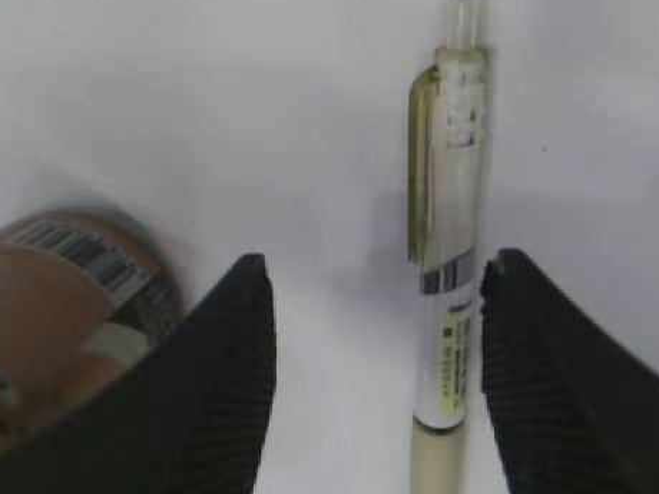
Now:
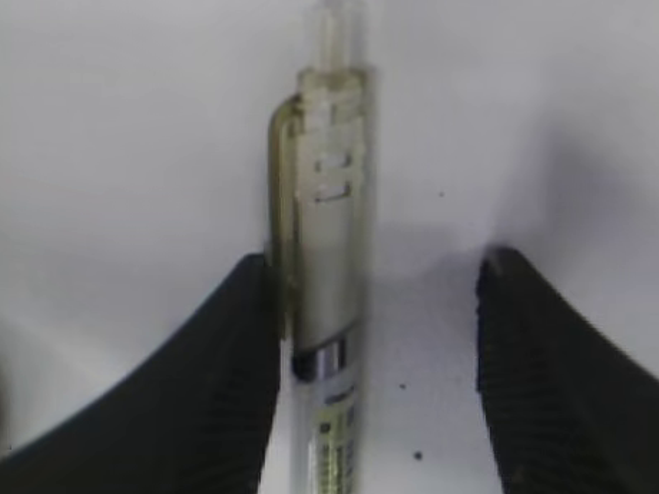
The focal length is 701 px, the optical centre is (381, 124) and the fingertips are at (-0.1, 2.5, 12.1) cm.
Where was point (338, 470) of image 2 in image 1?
[456, 369]
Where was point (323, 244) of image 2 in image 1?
[448, 183]
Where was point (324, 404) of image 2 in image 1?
[447, 312]
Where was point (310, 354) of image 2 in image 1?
[434, 272]
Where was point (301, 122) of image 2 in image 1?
[437, 86]
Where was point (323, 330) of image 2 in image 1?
[444, 253]
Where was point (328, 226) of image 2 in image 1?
[454, 169]
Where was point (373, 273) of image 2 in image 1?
[486, 211]
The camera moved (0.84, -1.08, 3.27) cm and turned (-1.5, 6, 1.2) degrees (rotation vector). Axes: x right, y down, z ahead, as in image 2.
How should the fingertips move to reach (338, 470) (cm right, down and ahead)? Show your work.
In image 1: (456, 369)
Lens distortion: small
Corrected for the turn = (456, 369) rotated by (1.5, -6, -1.2) degrees = (387, 346)
Parallax in y = 346 − 470 = -124 px
Pixels from centre = 346 − 124 = 222 px
Depth = (focal length × move down − pixels from centre × move ahead) ÷ parallax = (701 × (-1.08) − 222 × 3.27) ÷ (-124) = (-757.08 − 725.94) ÷ (-124) = -1483.02 ÷ (-124) = 12.0 cm
Right of the camera = (x − centre x) × depth ÷ focal length = (338 − 381) × 12.0 ÷ 701 = -0.7 cm
Down from the camera = (y − centre y) × depth ÷ focal length = (470 − 124) × 12.0 ÷ 701 = 5.9 cm
From the fingertips = (right, down, depth) − fingertips = (-0.7, 5.9, 12.0) − (-0.1, 2.5, 12.1) = (-0.6, 3.4, -0.1) cm
Between the fingers? no
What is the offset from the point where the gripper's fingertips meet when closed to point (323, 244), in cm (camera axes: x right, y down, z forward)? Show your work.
In image 1: (448, 183)
Lens distortion: small
Corrected for the turn = (448, 183) rotated by (1.5, -6, -1.2) degrees = (375, 164)
Parallax in y = 164 − 244 = -80 px
Pixels from centre = 164 − 124 = 40 px
Depth = (focal length × move down − pixels from centre × move ahead) ÷ parallax = (701 × (-1.08) − 40 × 3.27) ÷ (-80) = (-757.08 − 130.8) ÷ (-80) = -887.88 ÷ (-80) = 11.1 cm
Right of the camera = (x − centre x) × depth ÷ focal length = (323 − 381) × 11.1 ÷ 701 = -0.9 cm
Down from the camera = (y − centre y) × depth ÷ focal length = (244 − 124) × 11.1 ÷ 701 = 1.9 cm
From the fingertips = (right, down, depth) − fingertips = (-0.9, 1.9, 11.1) − (-0.1, 2.5, 12.1) = (-0.8, -0.6, -1.0) cm
Between the fingers? maybe
